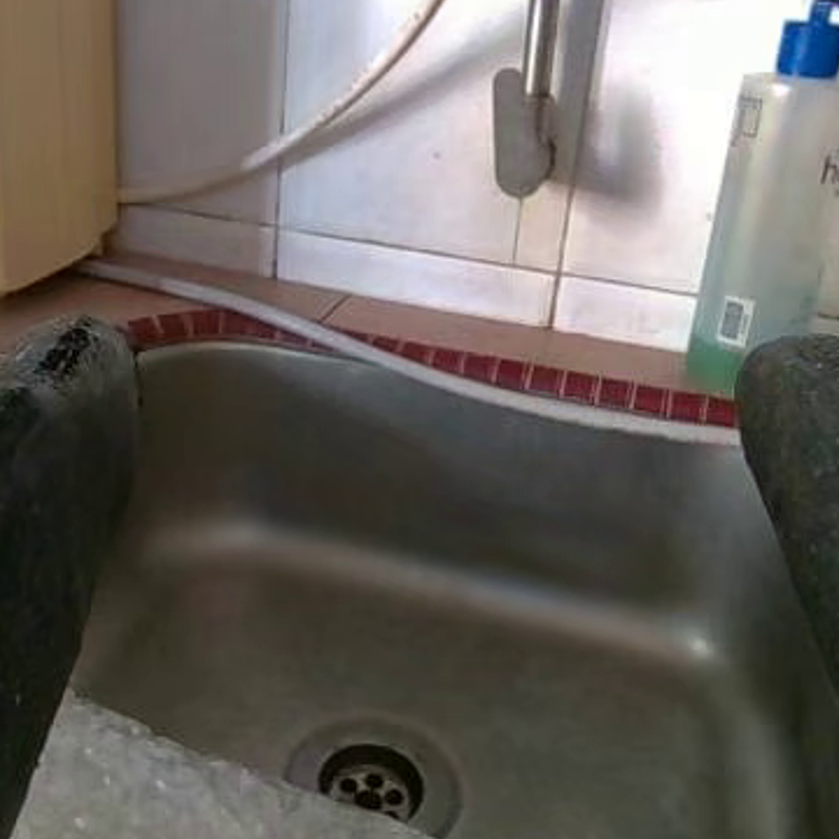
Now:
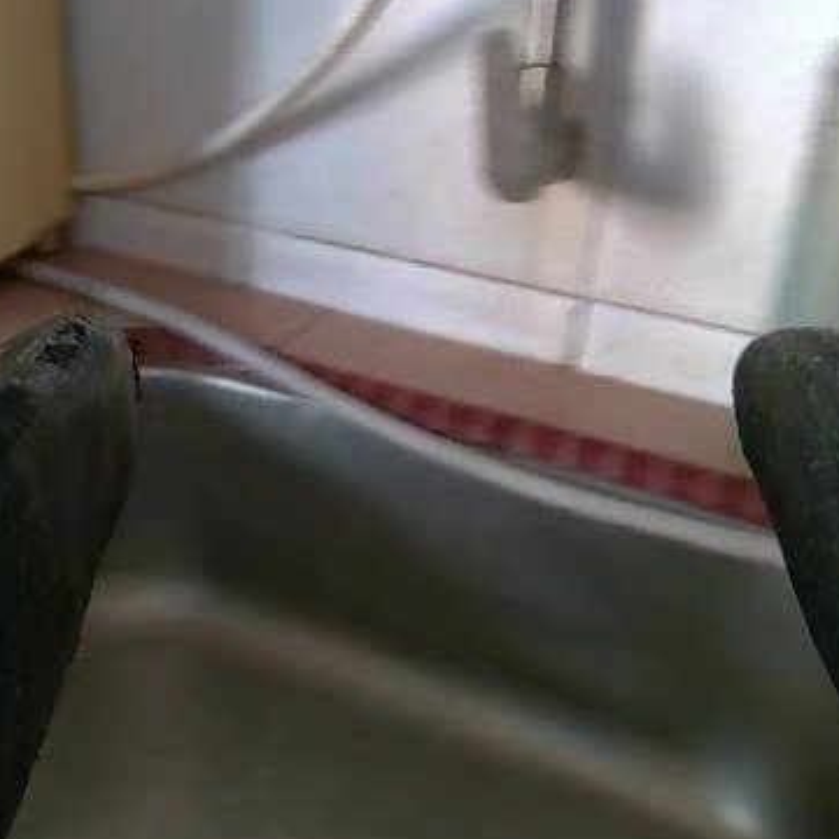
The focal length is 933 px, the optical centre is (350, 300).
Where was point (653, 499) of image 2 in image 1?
[628, 414]
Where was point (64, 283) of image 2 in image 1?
[129, 278]
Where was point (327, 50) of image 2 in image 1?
[360, 84]
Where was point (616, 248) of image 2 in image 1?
[581, 233]
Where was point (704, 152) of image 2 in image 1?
[647, 159]
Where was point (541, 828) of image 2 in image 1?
[554, 675]
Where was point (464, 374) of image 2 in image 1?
[469, 336]
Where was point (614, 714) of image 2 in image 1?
[602, 585]
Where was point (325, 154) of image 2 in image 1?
[345, 168]
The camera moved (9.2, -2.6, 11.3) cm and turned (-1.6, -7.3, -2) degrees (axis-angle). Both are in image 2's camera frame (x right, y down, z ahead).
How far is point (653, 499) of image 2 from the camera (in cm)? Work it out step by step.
Match in image 1: (628, 414)
Lens distortion: small
Corrected for the turn = (628, 414) rotated by (1.6, 7.3, 2) degrees = (758, 405)
Shift in x = 758 - 653 = 105 px
Pixels from centre = 758 - 350 = 408 px
Depth = (focal length · move right - pixels from centre · move ahead) / shift = (933 · 9.2 - 408 · 11.3) / 105 = (8583.6 - 4610.4) / 105 = 3973.2 / 105 = 37.8 cm
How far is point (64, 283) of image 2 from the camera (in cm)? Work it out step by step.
Match in image 1: (129, 278)
Lens distortion: small
Corrected for the turn = (129, 278) rotated by (1.6, 7.3, 2) degrees = (253, 247)
Shift in x = 253 - 64 = 189 px
Pixels from centre = 253 - 350 = -97 px
Depth = (focal length · move right - pixels from centre · move ahead) / shift = (933 · 9.2 - (-97) · 11.3) / 189 = (8583.6 - (-1096.1)) / 189 = 9679.7 / 189 = 51.2 cm
